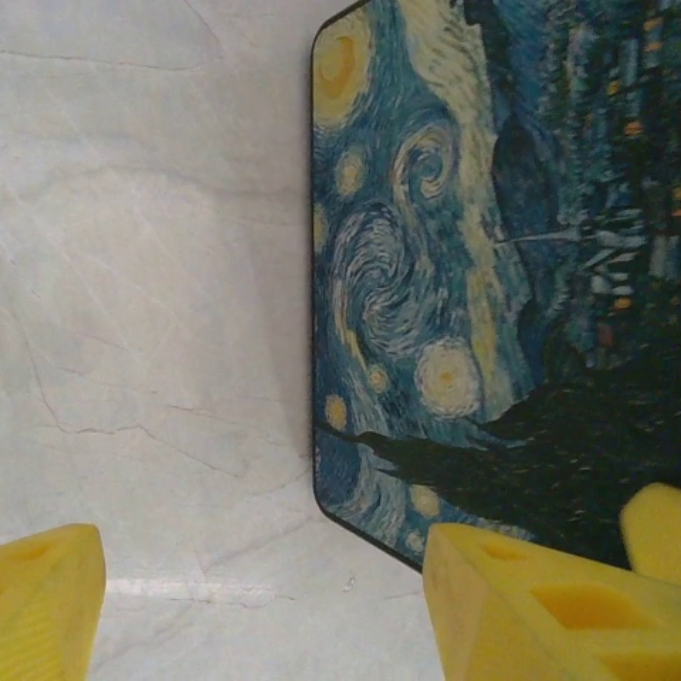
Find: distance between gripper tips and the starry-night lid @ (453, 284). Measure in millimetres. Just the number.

141

